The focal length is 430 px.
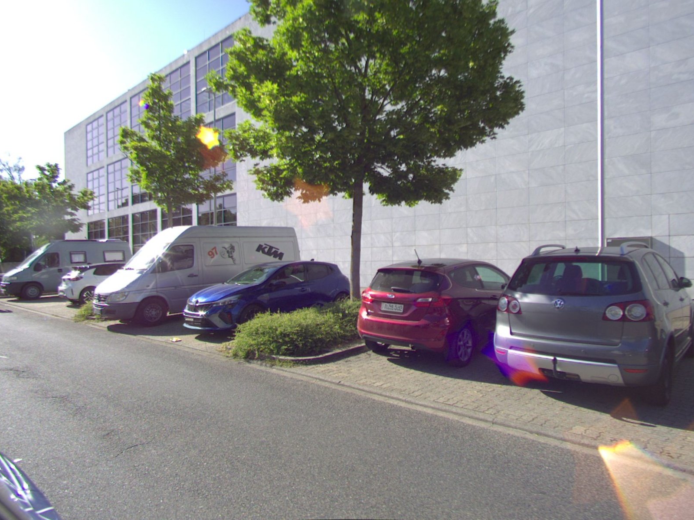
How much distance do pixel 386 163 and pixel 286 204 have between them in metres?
14.9

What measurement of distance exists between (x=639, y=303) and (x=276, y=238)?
10235 mm

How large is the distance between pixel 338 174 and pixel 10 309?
13104 mm

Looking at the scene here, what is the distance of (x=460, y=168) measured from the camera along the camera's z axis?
373 inches

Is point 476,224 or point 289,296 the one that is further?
point 476,224

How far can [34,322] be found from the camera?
438 inches

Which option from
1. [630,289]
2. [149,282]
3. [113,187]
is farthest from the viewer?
[113,187]

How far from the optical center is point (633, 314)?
13.4 ft

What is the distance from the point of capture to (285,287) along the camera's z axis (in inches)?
360

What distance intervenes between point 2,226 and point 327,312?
103 feet

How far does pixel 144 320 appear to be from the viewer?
10.2m

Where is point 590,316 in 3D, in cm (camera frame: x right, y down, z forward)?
(239, 54, 423)

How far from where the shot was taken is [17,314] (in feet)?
41.2

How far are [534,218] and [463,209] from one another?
104 inches

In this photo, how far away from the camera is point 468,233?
16.1m

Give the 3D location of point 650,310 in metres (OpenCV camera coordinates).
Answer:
(2.91, 0.47, 4.10)

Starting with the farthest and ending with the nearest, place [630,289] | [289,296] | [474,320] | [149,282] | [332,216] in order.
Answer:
[332,216] → [149,282] → [289,296] → [474,320] → [630,289]

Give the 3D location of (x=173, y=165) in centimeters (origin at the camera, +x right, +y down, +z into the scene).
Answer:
(-528, -279, 1323)

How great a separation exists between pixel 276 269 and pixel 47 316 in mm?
7648

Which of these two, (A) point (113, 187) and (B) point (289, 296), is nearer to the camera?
(B) point (289, 296)

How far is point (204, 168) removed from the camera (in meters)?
13.7

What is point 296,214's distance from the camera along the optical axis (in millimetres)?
22485

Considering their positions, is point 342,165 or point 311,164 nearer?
point 311,164
